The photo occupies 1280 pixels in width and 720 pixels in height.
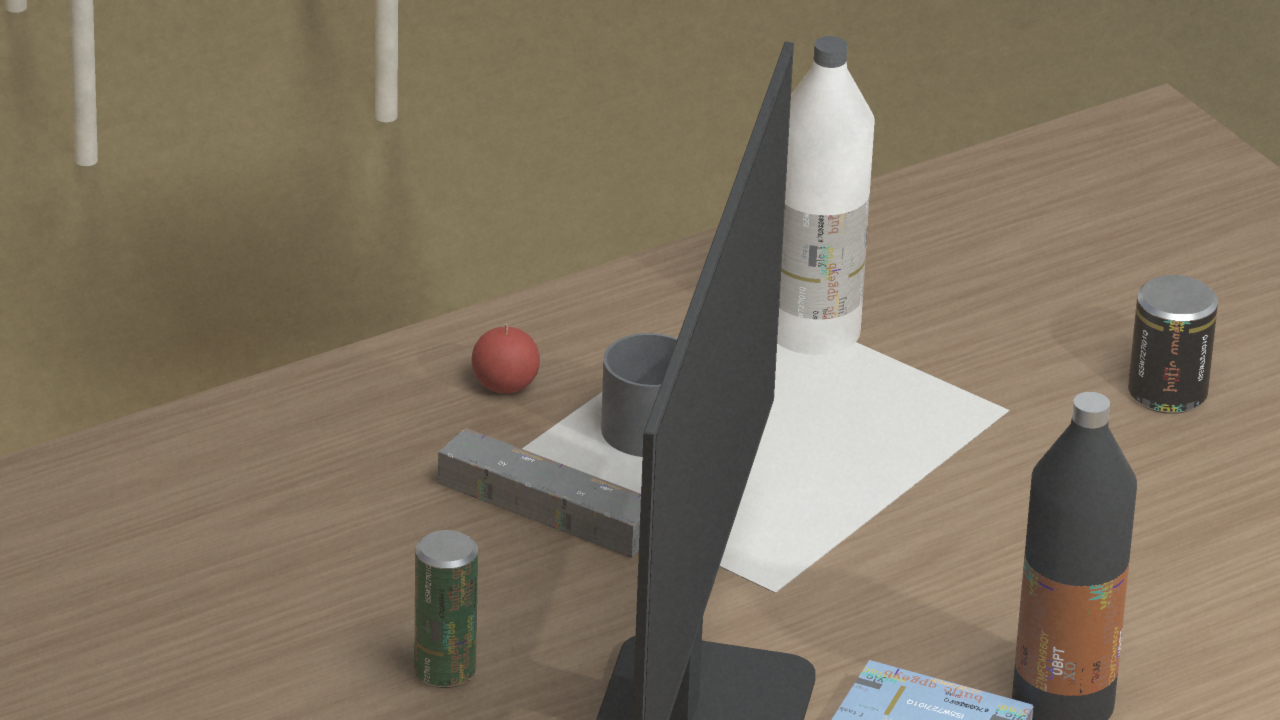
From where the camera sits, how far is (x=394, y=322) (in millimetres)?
6297

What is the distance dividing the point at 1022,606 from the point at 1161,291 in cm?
50.8

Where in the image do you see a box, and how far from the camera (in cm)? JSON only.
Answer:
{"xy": [542, 490], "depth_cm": 477.8}

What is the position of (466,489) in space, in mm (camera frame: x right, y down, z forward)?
(-155, 116, 4826)

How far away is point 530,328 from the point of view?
505.7cm

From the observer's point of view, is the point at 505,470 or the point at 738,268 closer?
the point at 738,268

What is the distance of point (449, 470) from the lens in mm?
4826

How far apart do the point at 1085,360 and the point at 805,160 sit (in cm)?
34.5

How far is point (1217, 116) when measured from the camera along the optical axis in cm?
673.7

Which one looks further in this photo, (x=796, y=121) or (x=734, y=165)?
(x=734, y=165)

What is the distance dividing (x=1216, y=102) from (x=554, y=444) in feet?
6.787

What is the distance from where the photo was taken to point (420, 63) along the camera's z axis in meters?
6.781

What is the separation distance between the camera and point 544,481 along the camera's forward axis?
4.789 m

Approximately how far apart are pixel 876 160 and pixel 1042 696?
6.998 feet

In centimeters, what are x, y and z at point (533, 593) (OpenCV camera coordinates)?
(-9.3, 20.4, 471.4)

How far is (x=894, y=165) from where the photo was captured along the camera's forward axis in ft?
21.710

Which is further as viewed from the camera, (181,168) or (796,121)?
(181,168)

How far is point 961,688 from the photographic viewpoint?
15.039 ft
